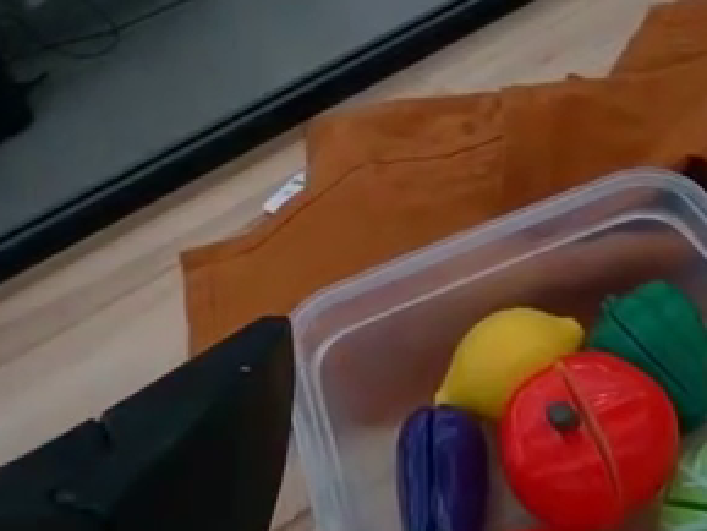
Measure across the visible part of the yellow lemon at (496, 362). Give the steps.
Physical span ≈ 5.4 cm
Edges: (446, 405), (554, 314)
Span in pixels = √((554 − 446)² + (405 − 314)²) = 141 px
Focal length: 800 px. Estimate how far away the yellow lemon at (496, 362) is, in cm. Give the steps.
Depth = focal length × physical span ÷ span in pixels = 800 × 5.4 ÷ 141 = 30.6 cm
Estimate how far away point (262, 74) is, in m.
2.195
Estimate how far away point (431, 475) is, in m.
0.276
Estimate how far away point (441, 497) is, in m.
0.271
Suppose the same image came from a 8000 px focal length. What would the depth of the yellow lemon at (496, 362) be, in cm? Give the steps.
Depth = focal length × physical span ÷ span in pixels = 8000 × 5.4 ÷ 141 = 306.4 cm
